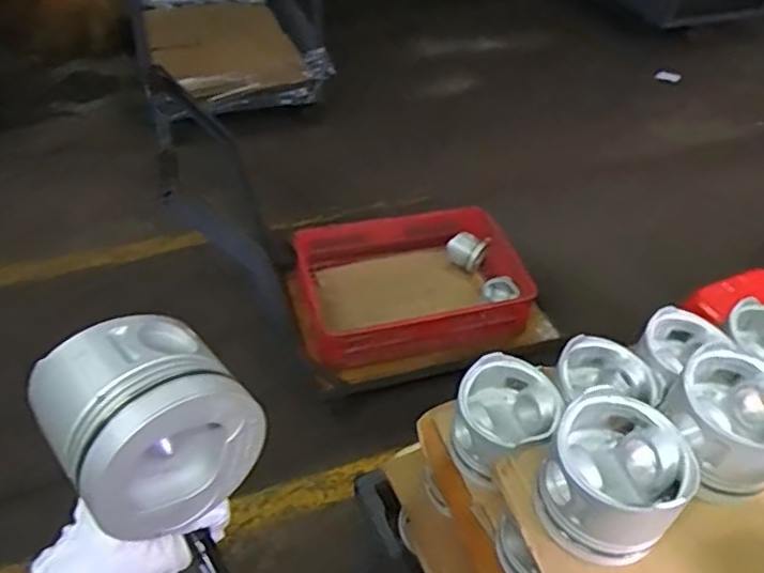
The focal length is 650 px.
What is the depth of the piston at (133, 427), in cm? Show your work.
Opposite edges: (78, 332), (214, 507)
Actual size ≈ 13.2 cm
Size in pixels = √((214 - 78)² + (507 - 332)²) = 222 px
Depth = focal length · actual size / size in pixels = 650 · 13.2 / 222 = 38.6 cm
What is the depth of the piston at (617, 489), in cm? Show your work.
Opposite edges: (647, 404), (582, 559)
Actual size ≈ 13.5 cm
Size in pixels = √((647 - 582)² + (559 - 404)²) = 168 px
Depth = focal length · actual size / size in pixels = 650 · 13.5 / 168 = 52.2 cm
